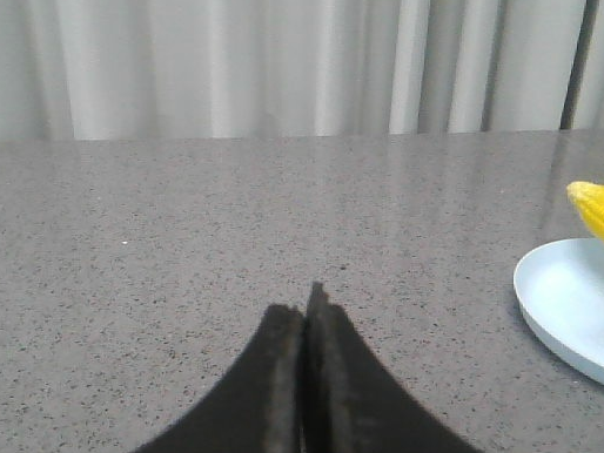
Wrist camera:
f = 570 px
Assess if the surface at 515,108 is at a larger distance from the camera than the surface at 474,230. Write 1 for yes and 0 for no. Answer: 1
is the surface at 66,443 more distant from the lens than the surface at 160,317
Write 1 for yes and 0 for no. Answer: 0
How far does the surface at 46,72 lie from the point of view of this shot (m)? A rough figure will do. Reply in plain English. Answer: About 0.71 metres.
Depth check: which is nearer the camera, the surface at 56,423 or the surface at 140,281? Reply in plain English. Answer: The surface at 56,423.
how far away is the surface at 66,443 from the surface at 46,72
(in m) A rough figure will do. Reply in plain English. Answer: Straight line: 0.54 metres.
